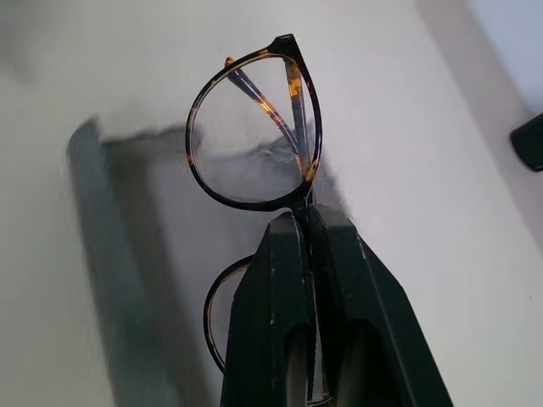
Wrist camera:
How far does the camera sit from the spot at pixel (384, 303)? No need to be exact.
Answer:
6 cm
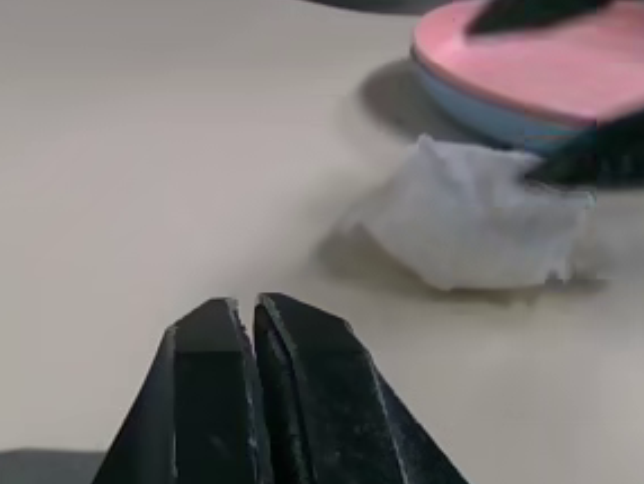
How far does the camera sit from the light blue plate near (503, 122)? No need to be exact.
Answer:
42 cm
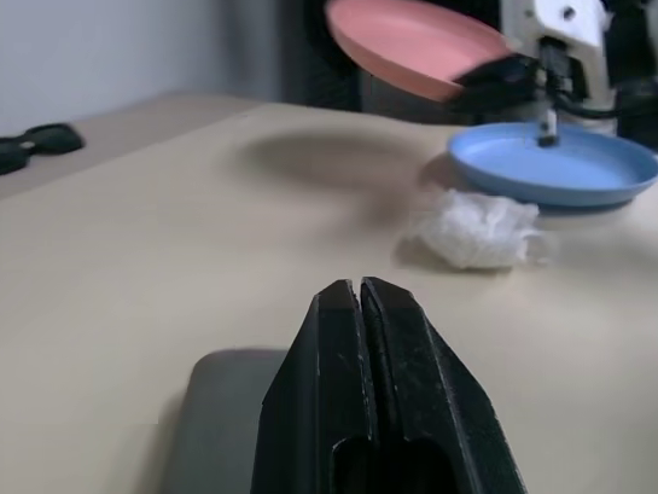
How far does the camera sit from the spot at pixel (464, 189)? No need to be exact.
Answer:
43 cm
